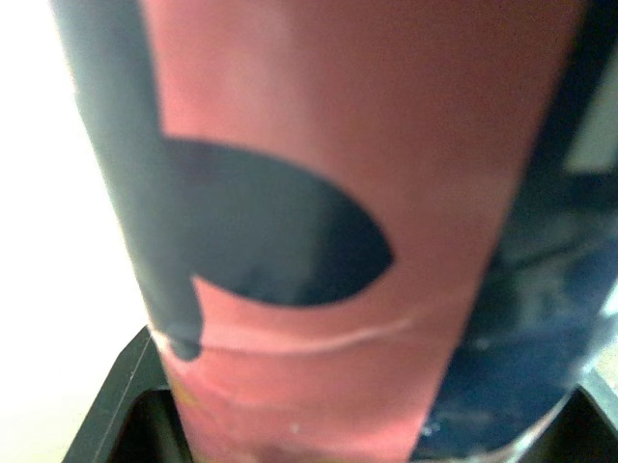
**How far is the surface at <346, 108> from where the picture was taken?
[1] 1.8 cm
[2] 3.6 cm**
2

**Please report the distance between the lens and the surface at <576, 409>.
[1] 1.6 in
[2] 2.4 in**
2

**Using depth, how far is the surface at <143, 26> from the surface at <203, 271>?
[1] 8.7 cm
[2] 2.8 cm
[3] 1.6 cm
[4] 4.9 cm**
2

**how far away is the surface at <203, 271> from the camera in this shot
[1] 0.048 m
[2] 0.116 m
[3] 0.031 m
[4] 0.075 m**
1

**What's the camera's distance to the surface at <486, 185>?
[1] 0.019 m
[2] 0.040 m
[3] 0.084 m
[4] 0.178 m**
2

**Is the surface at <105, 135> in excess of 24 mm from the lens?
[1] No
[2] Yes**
2

